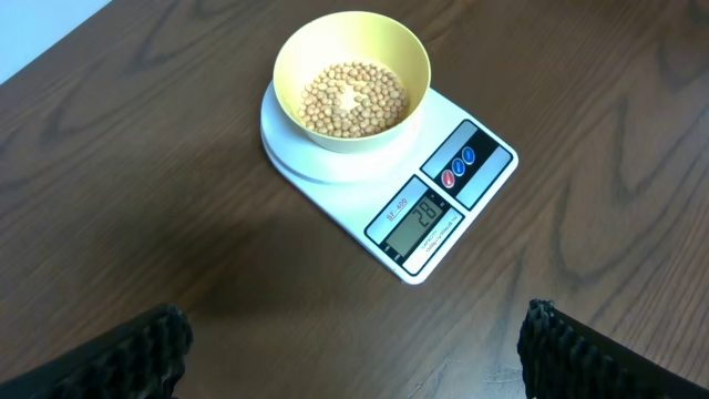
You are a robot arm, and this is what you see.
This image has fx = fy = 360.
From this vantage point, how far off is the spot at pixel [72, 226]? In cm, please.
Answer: Close to 32.7 centimeters.
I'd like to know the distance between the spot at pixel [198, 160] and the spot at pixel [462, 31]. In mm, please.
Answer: Somewhere around 304 millimeters.
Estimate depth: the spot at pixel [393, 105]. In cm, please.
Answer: 30.2 centimeters from the camera.
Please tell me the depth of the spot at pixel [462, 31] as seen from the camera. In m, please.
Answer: 0.384 meters.
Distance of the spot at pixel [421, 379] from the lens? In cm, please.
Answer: Approximately 26.9 centimeters.
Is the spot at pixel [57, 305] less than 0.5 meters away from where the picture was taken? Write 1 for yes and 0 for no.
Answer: 1
